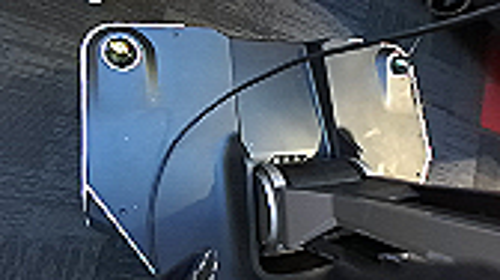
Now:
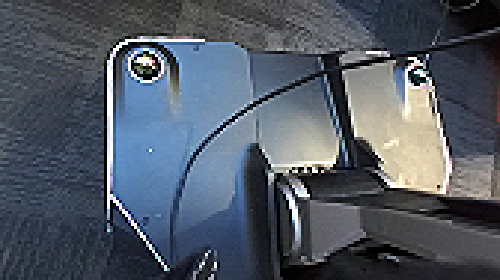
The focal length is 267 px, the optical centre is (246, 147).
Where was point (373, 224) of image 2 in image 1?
[343, 213]
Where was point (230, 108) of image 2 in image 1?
[209, 96]
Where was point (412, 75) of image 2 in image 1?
[394, 64]
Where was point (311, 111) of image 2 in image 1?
[293, 100]
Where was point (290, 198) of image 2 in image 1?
[268, 187]
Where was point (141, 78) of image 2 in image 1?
[117, 66]
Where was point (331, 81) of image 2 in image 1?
[314, 68]
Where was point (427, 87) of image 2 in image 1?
[409, 78]
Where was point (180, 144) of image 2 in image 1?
[157, 133]
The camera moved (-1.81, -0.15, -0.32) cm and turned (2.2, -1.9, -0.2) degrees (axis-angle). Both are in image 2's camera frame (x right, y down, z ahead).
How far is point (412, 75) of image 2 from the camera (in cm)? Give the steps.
Match in image 1: (394, 64)
Lens distortion: small
Without the rotation = (394, 64) rotated by (-2.2, 1.9, 0.2) degrees = (404, 74)
Shift in x = 404 - 412 = -8 px, too small to triangulate
Depth by eye ≈ 56.1 cm
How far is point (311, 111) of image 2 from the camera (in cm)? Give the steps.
Match in image 1: (293, 100)
Lens distortion: small
Without the rotation = (293, 100) rotated by (-2.2, 1.9, 0.2) degrees = (302, 110)
Shift in x = 302 - 311 = -9 px, too small to triangulate
Depth by eye ≈ 52.5 cm
